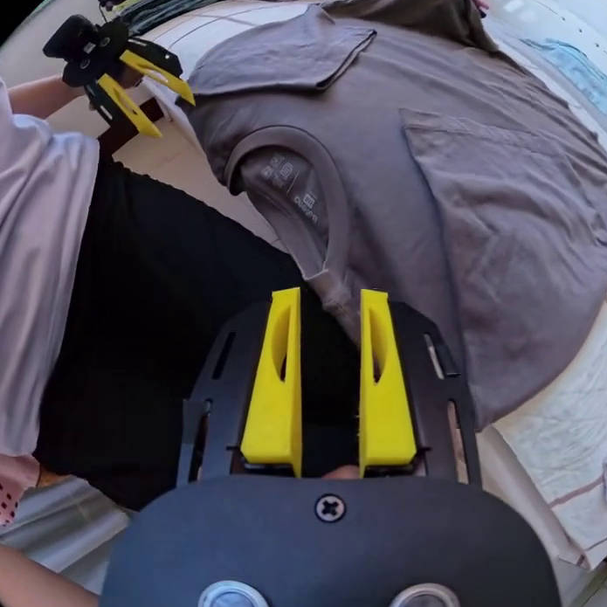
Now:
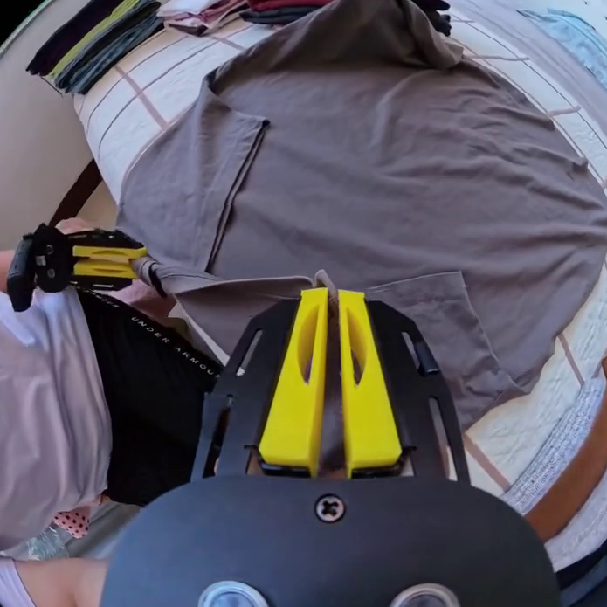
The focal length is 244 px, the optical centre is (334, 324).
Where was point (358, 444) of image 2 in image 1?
moved
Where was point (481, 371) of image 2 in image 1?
[598, 228]
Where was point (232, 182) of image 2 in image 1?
[356, 46]
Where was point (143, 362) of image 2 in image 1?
[170, 208]
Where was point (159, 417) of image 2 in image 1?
[173, 276]
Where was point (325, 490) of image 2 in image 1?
on the gripper
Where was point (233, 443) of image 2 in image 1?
on the gripper
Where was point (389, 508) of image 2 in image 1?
on the gripper
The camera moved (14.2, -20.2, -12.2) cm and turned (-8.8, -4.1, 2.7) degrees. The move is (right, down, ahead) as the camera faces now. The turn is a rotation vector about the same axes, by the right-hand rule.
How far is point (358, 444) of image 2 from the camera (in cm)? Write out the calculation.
Same point in image 1: it moved, so can't triangulate
Depth ≈ 6.3 cm
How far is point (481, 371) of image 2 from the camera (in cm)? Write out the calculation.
Same point in image 1: (598, 228)
Lens distortion: too large to triangulate
Depth ≈ 24.8 cm
